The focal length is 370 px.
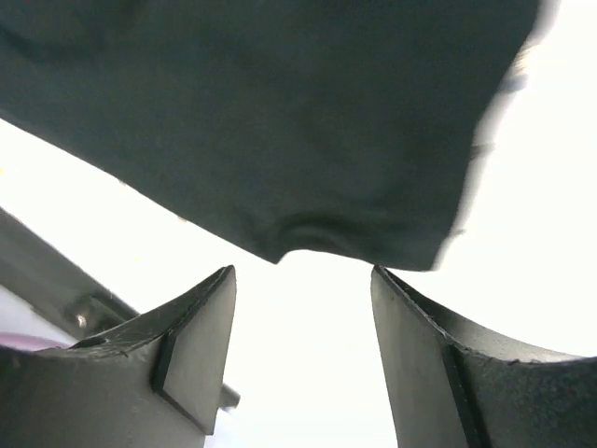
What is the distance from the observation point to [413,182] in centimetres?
18.0

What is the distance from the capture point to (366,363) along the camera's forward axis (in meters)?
0.313

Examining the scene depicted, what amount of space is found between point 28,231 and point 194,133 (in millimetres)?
196

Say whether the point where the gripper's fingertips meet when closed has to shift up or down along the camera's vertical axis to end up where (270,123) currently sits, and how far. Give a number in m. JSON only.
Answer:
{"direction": "up", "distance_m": 0.069}

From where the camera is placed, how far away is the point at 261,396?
1.333 ft

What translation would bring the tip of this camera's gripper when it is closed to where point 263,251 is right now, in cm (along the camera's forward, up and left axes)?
(7.9, 0.4, 2.5)

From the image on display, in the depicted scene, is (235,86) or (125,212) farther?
(125,212)

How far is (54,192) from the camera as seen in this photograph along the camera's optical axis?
25.3cm

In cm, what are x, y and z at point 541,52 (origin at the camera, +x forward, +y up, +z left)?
(13.8, 6.7, -8.9)

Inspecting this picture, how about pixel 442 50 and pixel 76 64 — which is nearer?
pixel 442 50

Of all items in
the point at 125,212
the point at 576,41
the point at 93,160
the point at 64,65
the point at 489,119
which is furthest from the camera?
the point at 125,212

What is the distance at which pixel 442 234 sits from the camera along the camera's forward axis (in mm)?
197

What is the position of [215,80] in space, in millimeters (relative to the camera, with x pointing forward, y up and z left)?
(167, 68, 41)

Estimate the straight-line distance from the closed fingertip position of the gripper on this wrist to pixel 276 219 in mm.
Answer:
69

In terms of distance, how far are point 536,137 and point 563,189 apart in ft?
0.108

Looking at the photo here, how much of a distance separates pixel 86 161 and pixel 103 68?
7.2cm

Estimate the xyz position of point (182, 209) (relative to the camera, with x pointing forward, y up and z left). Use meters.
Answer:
(0.231, 0.013, 0.078)

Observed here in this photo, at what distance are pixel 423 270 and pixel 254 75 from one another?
0.138 metres

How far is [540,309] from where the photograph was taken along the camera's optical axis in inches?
8.89

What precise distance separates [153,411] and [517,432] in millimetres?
62

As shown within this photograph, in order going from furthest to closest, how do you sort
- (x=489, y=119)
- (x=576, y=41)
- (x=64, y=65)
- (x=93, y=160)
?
(x=93, y=160), (x=64, y=65), (x=489, y=119), (x=576, y=41)

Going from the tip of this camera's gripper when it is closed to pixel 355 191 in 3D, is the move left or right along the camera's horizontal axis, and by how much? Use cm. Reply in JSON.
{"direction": "right", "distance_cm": 2.7}

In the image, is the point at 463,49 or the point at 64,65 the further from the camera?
the point at 64,65

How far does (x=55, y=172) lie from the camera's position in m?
0.239

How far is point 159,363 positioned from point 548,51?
0.544ft

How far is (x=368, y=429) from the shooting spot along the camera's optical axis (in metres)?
0.405

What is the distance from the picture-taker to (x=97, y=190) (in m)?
0.242
